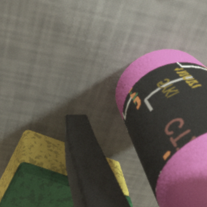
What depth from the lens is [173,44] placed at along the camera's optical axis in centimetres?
12.8

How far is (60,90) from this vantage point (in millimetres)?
130

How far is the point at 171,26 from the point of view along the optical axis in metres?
0.12

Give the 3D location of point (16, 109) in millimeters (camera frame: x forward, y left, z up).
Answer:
(132, 42, -3)

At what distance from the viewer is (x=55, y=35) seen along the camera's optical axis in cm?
11.6

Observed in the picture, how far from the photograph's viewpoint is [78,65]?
126 mm

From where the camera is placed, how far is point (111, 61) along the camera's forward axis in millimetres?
127

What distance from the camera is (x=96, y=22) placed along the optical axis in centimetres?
11.7

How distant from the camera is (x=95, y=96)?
135 millimetres

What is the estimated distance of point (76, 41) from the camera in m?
0.12

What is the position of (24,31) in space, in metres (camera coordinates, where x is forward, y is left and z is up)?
(0.113, 0.033, 0.031)
